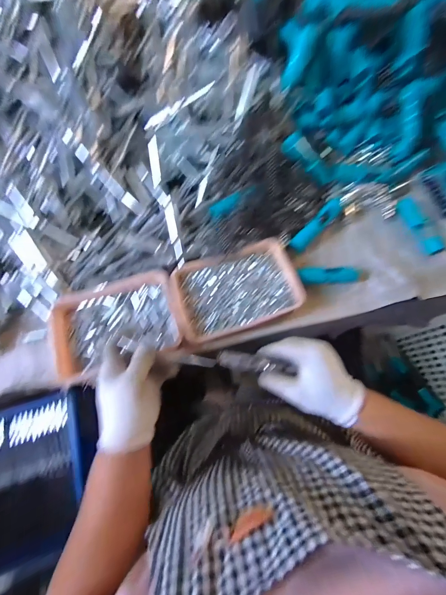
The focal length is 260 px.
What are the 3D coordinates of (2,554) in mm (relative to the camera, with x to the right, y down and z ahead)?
(-562, 653, 669)

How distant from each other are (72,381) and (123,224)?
11.41 inches

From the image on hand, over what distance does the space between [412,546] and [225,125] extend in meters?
0.58

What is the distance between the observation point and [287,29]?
1.596ft

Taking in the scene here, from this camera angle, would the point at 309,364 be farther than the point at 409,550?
Yes

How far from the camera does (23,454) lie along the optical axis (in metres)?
0.58

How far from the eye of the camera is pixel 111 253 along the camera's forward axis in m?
0.49

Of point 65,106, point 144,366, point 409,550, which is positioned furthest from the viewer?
point 65,106

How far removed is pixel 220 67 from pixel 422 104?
1.371 feet

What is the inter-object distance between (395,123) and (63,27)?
65.9 cm

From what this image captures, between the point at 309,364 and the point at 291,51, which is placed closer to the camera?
the point at 309,364

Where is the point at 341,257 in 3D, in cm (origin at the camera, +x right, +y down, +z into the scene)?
(22.9, -7.7, 50.7)

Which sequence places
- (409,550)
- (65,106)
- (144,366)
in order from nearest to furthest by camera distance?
(409,550) < (144,366) < (65,106)

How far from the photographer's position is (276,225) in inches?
19.86

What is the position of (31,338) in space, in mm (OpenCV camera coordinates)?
(-327, 70, 449)

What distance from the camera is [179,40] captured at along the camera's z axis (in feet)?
1.48

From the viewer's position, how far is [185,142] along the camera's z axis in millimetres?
473

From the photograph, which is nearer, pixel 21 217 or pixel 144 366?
pixel 144 366

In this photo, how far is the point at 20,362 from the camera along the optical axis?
438mm

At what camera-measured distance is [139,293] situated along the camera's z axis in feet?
1.53

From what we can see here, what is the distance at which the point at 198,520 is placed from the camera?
0.24 m

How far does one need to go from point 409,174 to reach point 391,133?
0.350ft

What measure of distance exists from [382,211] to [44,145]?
0.64 meters
